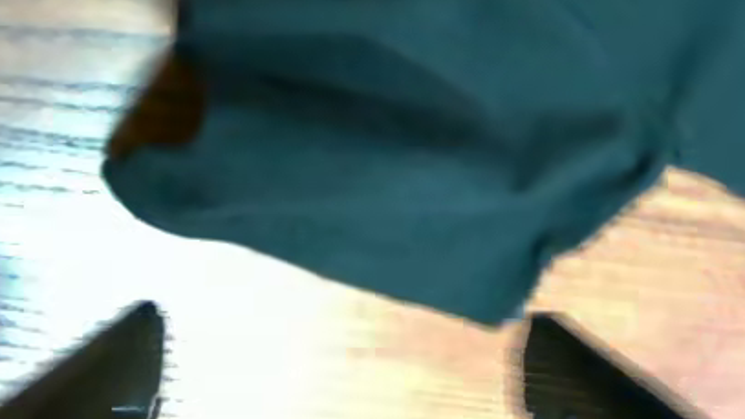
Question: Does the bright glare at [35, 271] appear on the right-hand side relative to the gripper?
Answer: no

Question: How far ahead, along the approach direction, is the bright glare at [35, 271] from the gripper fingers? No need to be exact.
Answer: around 2 inches

